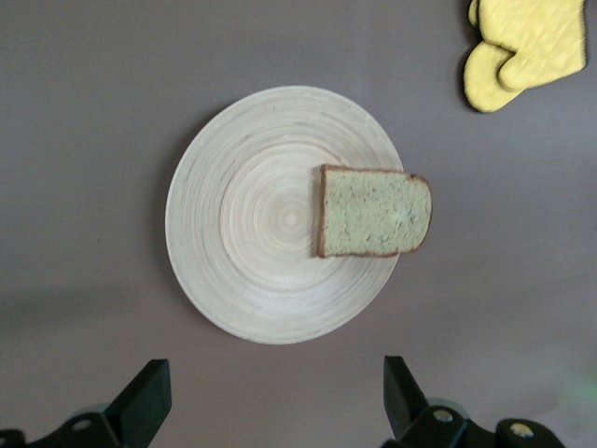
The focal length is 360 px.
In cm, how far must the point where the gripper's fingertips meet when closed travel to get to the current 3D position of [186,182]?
25.8

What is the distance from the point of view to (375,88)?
478mm

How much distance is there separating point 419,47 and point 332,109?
182 mm

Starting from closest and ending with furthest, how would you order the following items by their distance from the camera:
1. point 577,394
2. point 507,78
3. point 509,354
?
point 507,78, point 509,354, point 577,394

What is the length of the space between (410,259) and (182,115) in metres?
0.377

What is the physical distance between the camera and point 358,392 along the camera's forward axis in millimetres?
553

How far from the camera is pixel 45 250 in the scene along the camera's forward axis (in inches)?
14.25

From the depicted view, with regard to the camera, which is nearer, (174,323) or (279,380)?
(174,323)

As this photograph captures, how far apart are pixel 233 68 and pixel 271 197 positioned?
0.152 m

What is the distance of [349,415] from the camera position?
553 millimetres

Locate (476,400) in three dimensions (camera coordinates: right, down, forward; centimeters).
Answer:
(32.4, 32.0, 66.4)

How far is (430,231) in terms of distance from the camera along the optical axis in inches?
21.82

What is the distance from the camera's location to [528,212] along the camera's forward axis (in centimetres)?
63.3

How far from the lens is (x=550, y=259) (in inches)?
26.78

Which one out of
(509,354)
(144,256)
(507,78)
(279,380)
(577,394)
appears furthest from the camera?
(577,394)

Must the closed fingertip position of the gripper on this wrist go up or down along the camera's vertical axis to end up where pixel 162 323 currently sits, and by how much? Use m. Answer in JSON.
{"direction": "down", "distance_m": 0.049}

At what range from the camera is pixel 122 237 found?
389 millimetres

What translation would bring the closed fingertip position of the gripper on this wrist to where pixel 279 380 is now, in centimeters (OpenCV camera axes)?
(-2.0, 14.7, 33.1)

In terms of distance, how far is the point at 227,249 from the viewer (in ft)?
1.386

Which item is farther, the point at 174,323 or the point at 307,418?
the point at 307,418

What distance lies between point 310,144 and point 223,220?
0.452 feet

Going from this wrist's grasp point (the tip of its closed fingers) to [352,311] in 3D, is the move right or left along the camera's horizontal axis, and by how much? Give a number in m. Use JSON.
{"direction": "right", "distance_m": 0.078}

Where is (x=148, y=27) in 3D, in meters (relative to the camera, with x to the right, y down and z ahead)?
(-0.155, -0.204, 0.364)

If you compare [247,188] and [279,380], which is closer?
[247,188]

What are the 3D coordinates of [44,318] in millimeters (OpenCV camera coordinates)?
(-267, 94, 371)

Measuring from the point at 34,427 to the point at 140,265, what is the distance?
20.3 centimetres

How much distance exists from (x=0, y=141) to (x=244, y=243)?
0.835 ft
